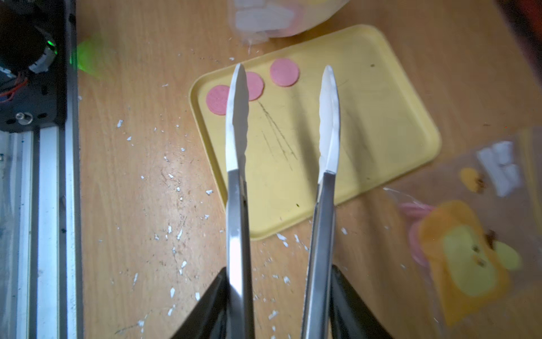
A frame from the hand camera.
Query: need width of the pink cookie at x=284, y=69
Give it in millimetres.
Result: About 44 millimetres.
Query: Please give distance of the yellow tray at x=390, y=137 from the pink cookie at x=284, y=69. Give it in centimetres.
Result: Looks like 17.9 centimetres.
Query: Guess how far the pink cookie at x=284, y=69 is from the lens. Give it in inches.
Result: 11.2 inches.
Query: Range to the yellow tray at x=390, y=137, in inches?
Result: Roughly 10.7 inches.
